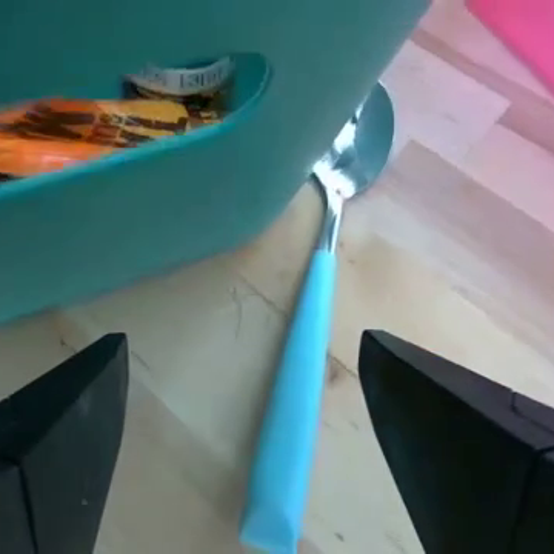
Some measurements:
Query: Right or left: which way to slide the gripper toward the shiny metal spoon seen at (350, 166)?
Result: Easy: right.
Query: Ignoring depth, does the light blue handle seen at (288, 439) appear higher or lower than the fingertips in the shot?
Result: In the shot, the light blue handle seen at (288, 439) appears lower than the fingertips.
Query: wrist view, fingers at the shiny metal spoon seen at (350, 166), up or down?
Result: Should be up.
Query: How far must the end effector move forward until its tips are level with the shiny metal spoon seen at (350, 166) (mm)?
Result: The shiny metal spoon seen at (350, 166) is 86 mm ahead.
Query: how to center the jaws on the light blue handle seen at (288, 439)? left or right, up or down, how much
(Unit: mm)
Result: That's 10 mm to the right and 30 mm down.
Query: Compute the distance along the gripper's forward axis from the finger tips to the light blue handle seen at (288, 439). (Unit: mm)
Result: Close to 12 mm.
